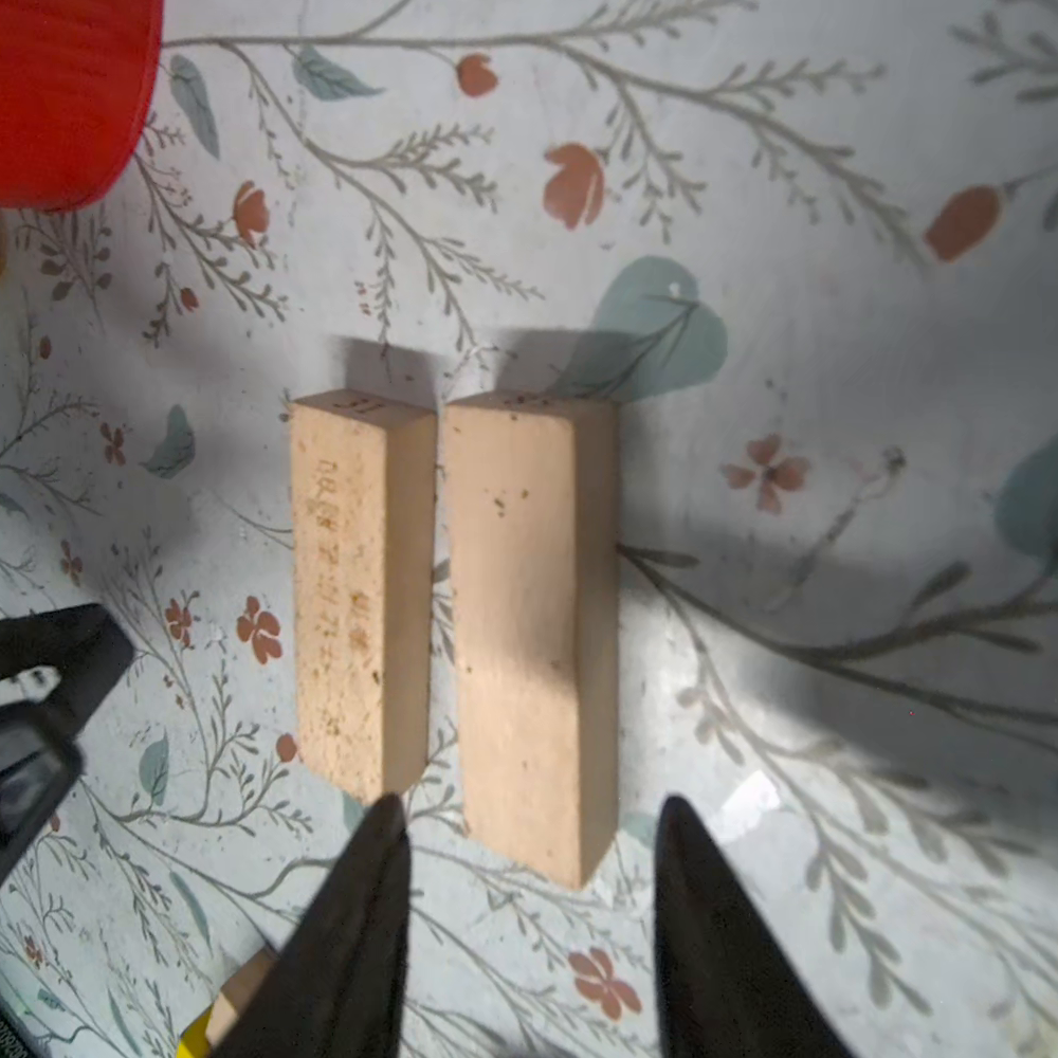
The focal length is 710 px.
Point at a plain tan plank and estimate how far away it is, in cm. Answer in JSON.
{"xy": [529, 451], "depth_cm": 10.6}
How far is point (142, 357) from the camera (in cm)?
18.3
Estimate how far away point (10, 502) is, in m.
0.243
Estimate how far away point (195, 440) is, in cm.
17.7
